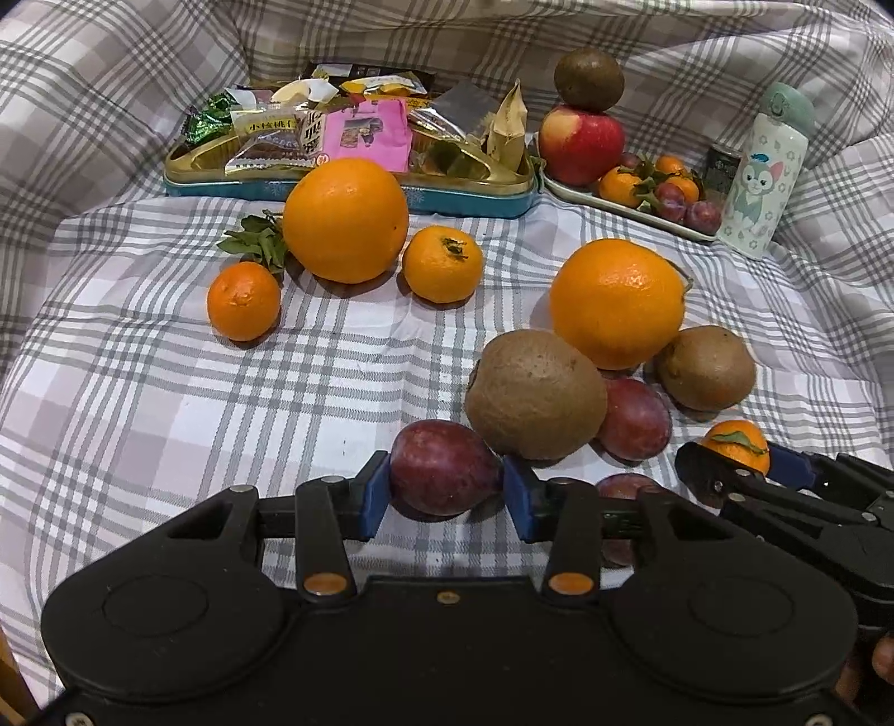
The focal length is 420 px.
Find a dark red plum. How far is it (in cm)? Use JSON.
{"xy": [445, 472], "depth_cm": 14.4}
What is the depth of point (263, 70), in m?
0.339
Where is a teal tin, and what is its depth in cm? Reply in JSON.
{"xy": [466, 201], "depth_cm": 27.0}
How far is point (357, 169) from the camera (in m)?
0.197
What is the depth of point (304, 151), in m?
0.257
